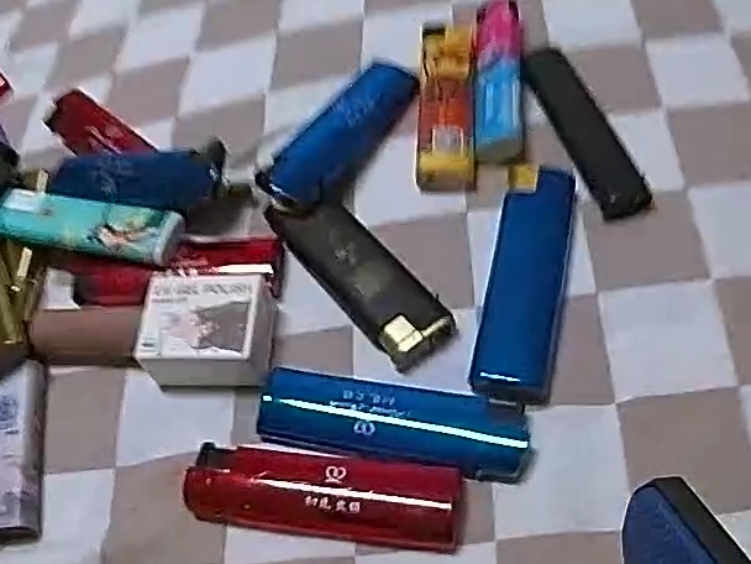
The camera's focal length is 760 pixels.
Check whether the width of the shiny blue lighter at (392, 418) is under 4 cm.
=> yes
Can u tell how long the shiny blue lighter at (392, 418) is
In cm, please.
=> roughly 8.2 cm
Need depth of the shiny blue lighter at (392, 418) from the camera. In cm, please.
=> roughly 21.6 cm
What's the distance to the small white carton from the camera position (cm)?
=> roughly 23.6 cm
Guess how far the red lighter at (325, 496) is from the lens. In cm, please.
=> roughly 20.8 cm
